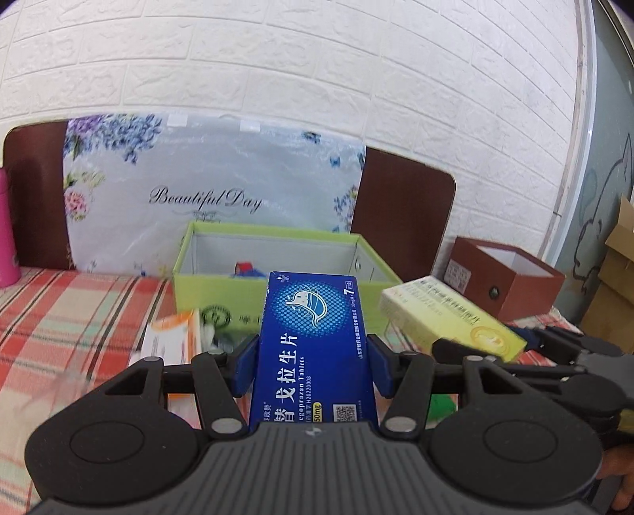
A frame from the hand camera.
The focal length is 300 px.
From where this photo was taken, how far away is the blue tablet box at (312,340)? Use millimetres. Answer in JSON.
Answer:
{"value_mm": 141}
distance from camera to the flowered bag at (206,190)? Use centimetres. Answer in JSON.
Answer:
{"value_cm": 40.4}
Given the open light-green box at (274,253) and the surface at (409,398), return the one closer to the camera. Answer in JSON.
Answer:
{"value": "surface at (409,398)"}
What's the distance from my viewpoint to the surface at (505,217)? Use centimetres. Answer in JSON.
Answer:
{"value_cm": 62.3}
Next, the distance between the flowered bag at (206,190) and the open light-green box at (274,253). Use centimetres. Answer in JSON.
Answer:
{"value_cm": 14.6}
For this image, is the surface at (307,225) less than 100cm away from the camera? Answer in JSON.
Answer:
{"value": true}
